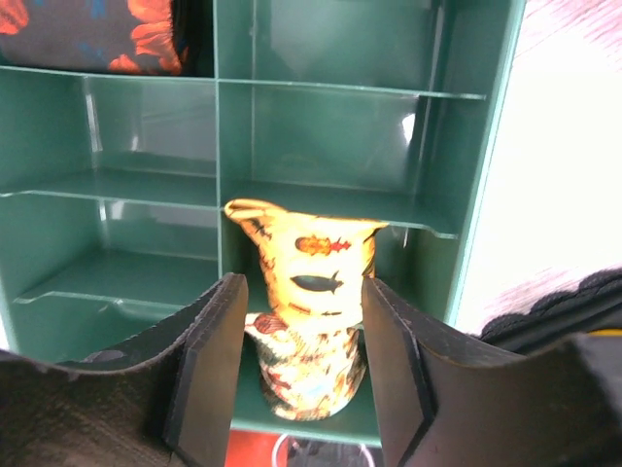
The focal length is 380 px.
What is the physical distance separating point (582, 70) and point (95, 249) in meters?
0.329

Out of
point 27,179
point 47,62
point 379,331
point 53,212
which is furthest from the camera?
point 53,212

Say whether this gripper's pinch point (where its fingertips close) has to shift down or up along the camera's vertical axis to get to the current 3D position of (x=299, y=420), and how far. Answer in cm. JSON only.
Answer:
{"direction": "down", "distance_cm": 8.7}

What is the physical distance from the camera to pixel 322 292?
0.618 feet

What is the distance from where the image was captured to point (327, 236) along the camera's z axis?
0.178 meters

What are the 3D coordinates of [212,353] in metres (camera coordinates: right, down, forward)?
(-0.026, 0.031, 0.100)

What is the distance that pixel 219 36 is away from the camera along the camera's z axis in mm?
165

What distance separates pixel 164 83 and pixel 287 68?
0.254ft

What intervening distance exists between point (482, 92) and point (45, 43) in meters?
0.188

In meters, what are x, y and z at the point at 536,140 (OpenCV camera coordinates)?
(0.135, -0.057, 0.226)

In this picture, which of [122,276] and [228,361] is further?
[122,276]

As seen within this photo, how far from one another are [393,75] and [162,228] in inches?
7.18

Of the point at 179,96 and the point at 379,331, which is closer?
the point at 379,331

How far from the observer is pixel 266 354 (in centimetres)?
20.7

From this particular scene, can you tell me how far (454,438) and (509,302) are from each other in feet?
0.753

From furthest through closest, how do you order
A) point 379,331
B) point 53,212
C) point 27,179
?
point 53,212 → point 27,179 → point 379,331

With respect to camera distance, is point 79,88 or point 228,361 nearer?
point 228,361

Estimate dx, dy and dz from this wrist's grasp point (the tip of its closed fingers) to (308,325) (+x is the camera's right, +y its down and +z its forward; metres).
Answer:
(0.002, 0.028, 0.049)

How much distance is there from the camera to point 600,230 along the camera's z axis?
9.47 inches

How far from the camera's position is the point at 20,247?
21.1 centimetres

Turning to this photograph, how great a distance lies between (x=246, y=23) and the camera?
0.206 m

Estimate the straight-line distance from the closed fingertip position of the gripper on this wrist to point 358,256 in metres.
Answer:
0.046

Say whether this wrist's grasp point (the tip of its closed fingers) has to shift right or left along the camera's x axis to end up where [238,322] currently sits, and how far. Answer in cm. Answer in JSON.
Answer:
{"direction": "left", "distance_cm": 2.3}

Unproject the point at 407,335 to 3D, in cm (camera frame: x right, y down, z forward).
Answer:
(2.2, 2.3, 8.7)

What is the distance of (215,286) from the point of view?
12.7 centimetres

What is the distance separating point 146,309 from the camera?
289 millimetres

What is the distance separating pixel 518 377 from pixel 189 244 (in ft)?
0.831
